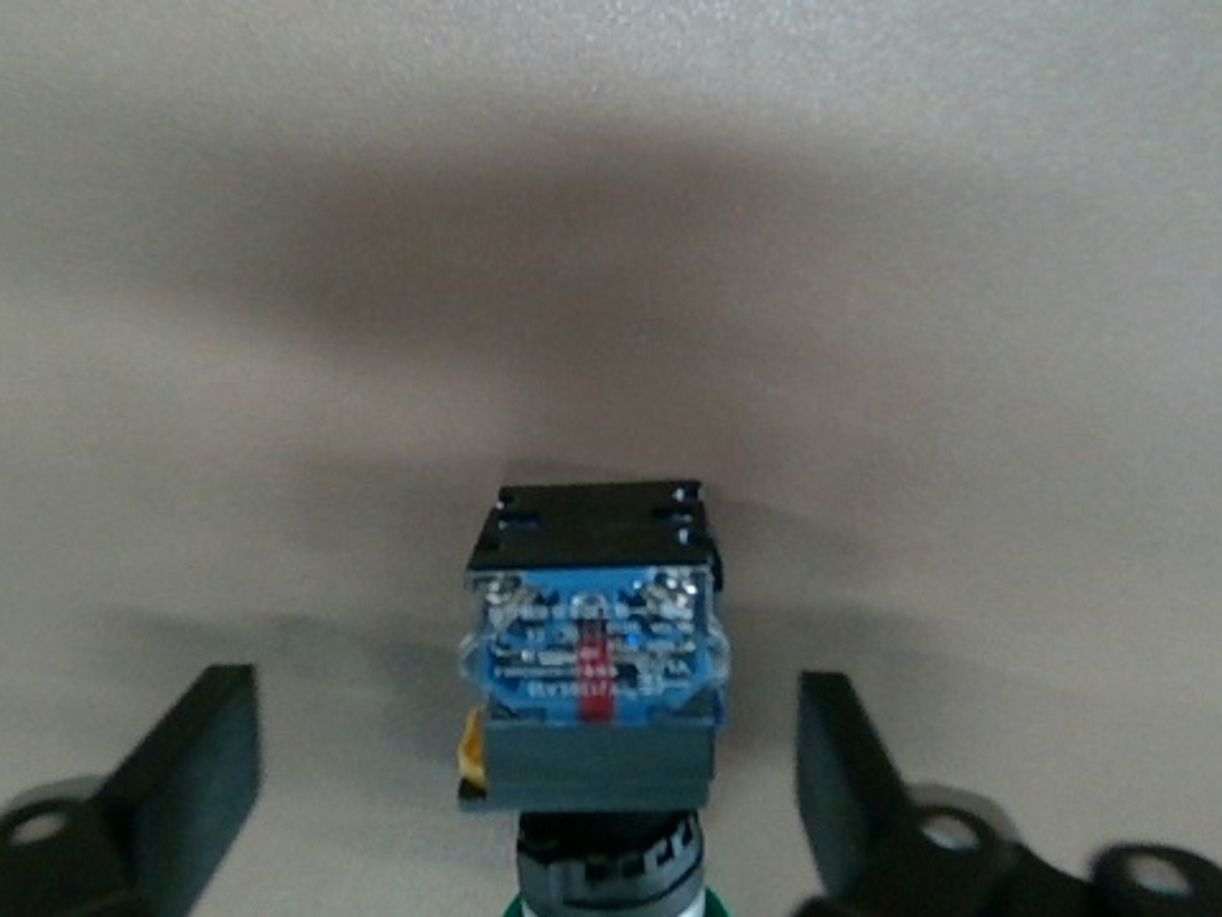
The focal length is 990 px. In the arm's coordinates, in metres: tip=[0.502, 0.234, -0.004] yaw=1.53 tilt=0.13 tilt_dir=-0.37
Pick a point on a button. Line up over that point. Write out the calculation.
Button: pixel (589, 671)
Spot straight below the gripper: (537, 701)
Gap right in the picture ≈ 0.009 m
Gap up in the picture ≈ 0.021 m
Picture right, in the arm's axes = (cos(yaw), sin(yaw)) = (cos(1.53), sin(1.53)) = (0.041, 0.999)
Picture up, in the arm's axes = (-sin(yaw), cos(yaw)) = (-0.999, 0.041)
Move = gap right × picture right + gap up × picture up = 0.009 × (0.041, 0.999) + 0.021 × (-0.999, 0.041) = (-0.021, 0.010) m
New position = tip + move = (0.502, 0.234) + (-0.021, 0.010) = (0.481, 0.244) m
Distance to move = √((-0.021)² + 0.010²) = 0.023 m
Already lined up (within 0.02 m)? 0.023 ≥ 0.02, so no
